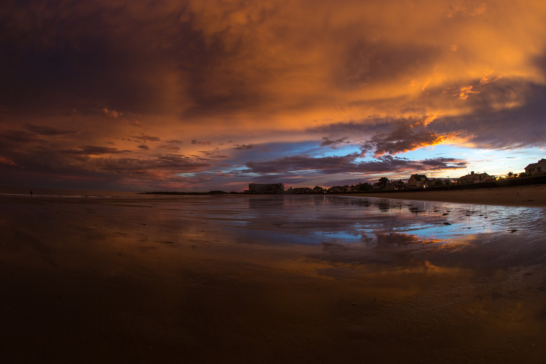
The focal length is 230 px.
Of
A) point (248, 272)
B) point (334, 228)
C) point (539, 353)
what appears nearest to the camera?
point (539, 353)

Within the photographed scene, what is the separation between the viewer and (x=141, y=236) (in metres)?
6.89

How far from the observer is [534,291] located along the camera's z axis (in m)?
3.19

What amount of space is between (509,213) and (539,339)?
1390 cm

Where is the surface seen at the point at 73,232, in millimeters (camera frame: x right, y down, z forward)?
(-6179, 1562, 7105)

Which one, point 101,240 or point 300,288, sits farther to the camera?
point 101,240

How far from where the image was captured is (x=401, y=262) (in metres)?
4.70

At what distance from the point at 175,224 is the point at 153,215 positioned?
3.98 m

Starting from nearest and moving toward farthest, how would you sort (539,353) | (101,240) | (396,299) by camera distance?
(539,353), (396,299), (101,240)

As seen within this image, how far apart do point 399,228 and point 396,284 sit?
240 inches

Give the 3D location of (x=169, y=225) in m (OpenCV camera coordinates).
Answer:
(-4.17, 1.76, 9.20)

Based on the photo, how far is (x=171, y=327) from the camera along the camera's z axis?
7.82ft

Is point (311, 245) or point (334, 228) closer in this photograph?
point (311, 245)

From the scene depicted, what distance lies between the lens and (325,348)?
6.88 feet

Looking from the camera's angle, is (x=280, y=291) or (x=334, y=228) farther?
(x=334, y=228)

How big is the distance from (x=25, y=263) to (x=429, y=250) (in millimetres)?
8417

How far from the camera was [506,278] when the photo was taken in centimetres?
366

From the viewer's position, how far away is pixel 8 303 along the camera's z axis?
2785mm

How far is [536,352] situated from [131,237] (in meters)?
8.05

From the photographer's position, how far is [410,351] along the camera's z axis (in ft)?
6.75

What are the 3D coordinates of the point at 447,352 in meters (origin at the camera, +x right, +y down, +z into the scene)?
(1.57, 1.53, 2.06)

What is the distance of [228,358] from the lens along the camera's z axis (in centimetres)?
198

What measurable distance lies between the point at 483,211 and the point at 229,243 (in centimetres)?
1640
